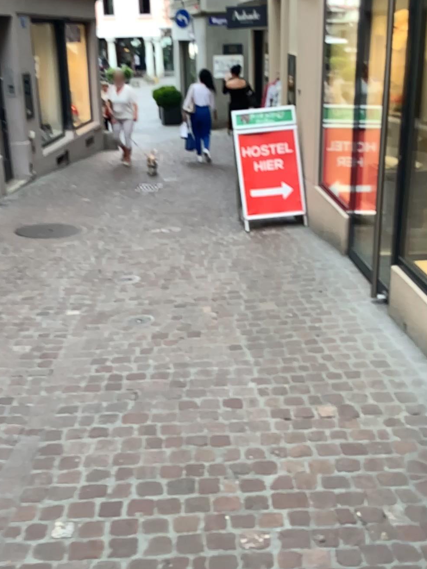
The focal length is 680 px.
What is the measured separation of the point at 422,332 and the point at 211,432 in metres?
1.40

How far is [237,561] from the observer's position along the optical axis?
220cm

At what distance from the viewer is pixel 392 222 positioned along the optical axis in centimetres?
449

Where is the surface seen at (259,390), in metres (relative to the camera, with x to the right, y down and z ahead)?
(0.23, 0.52, 3.39)

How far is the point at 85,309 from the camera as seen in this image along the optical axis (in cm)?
463

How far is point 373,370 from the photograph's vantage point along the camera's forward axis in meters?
3.55

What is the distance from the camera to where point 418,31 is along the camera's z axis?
13.0 ft

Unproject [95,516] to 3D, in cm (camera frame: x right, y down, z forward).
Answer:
(-42, 83, 247)

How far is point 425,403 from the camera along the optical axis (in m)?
3.20

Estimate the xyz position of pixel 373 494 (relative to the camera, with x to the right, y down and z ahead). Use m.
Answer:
(0.58, 0.77, 2.53)

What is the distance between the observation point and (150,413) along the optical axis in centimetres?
322

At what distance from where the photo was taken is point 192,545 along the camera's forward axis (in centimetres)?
229

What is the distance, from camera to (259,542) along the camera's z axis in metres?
2.29

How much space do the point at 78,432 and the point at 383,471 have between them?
1.31 meters
